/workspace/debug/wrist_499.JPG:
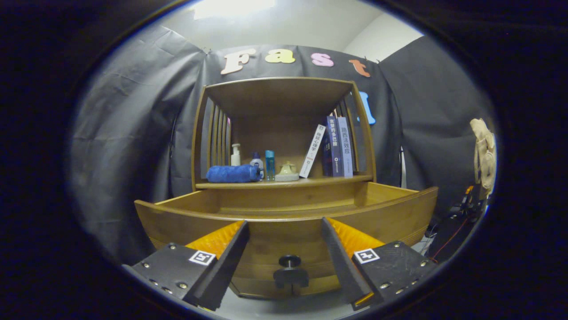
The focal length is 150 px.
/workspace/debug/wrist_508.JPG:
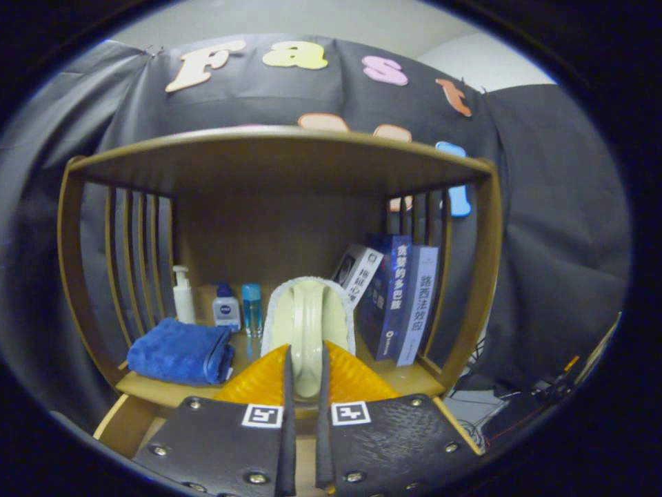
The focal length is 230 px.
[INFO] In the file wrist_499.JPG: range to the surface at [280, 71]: 780 mm
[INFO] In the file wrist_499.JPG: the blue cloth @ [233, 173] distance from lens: 428 mm
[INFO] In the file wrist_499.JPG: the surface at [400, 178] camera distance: 896 mm
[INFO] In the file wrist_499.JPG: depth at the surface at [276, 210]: 483 mm
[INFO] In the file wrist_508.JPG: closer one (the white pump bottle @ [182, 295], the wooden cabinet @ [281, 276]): the white pump bottle
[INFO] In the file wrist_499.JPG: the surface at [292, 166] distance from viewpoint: 622 mm
